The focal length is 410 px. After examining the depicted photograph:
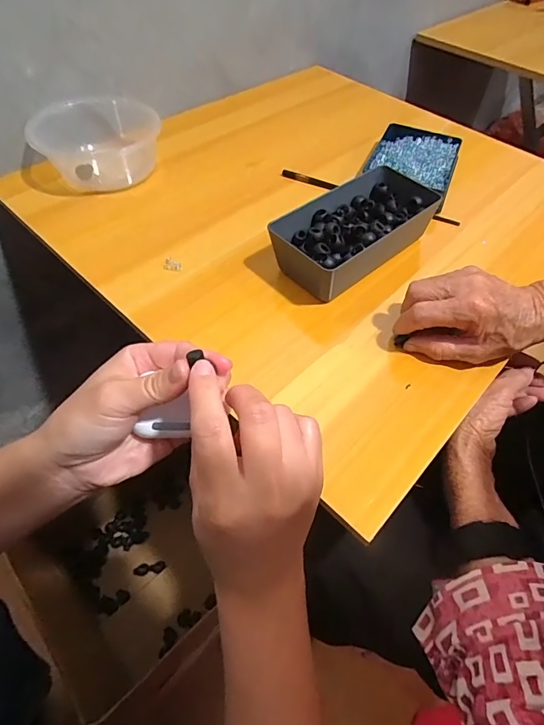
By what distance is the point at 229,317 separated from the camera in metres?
0.407

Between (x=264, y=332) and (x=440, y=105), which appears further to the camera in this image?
(x=440, y=105)

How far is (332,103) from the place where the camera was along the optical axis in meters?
0.675

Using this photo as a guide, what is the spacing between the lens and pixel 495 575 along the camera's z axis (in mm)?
281

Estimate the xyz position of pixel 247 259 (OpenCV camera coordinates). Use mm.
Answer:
(-22, -113, 446)

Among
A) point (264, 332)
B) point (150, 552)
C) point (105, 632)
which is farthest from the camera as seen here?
point (150, 552)

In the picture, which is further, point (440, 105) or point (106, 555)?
point (440, 105)

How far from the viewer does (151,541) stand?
0.772m

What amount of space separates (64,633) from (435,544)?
44.4cm

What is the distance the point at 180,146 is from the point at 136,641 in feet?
2.356

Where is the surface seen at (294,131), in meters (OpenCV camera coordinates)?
(0.036, -0.349, 0.603)

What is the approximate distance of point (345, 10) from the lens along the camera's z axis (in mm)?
836

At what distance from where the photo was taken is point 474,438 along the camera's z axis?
0.345 meters

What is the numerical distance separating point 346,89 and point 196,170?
0.358 meters

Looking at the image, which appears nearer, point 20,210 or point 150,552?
point 20,210

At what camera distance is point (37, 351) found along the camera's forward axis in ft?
2.444

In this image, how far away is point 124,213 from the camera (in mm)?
501

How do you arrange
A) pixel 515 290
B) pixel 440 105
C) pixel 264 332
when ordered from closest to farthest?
pixel 515 290 < pixel 264 332 < pixel 440 105

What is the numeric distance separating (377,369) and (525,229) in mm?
306

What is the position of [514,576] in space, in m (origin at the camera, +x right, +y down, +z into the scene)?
(0.171, 0.149, 0.277)

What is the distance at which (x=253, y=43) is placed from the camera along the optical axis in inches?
28.52

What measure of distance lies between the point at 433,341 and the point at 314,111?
510mm

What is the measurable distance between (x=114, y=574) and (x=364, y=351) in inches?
24.59
